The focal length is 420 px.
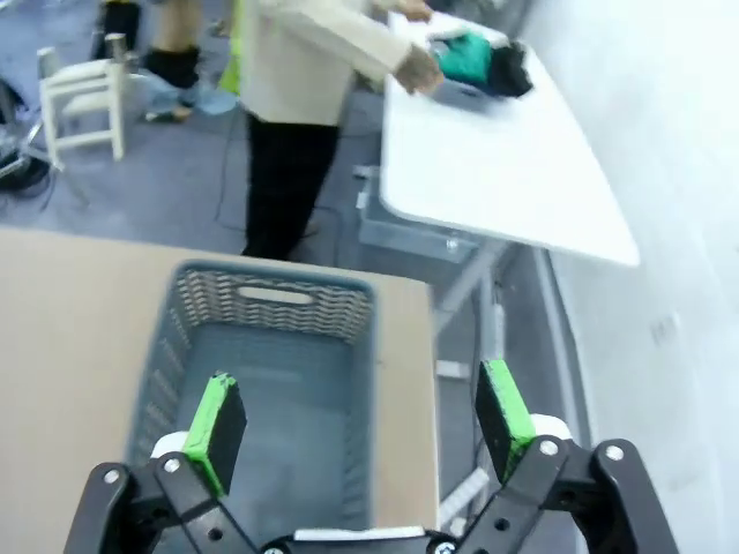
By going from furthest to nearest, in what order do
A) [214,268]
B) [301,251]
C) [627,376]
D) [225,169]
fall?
[225,169] → [301,251] → [627,376] → [214,268]

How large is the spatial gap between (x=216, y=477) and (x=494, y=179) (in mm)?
813

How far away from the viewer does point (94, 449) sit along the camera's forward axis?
393 mm

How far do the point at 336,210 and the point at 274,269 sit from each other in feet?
4.828

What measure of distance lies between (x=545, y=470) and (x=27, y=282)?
0.675 metres

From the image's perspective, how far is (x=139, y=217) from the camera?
1.619 metres

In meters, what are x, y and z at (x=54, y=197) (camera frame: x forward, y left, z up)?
(1.578, 1.502, 0.418)

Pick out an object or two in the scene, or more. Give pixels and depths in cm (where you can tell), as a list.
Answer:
- white chair (81, 97): 171.8 cm
- green garment (468, 54)

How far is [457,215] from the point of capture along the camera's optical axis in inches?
28.55

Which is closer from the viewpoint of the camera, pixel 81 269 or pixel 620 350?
pixel 81 269

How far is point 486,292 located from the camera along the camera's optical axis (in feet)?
5.852

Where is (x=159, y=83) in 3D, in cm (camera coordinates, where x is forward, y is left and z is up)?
(185.5, 111.0, 106.8)

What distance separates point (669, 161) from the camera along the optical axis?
3.887 feet

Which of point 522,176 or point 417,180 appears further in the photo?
point 522,176

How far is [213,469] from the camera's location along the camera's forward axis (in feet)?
0.325

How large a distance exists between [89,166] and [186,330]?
183.9 cm

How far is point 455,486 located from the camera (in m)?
1.298

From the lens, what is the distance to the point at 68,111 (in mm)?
1673
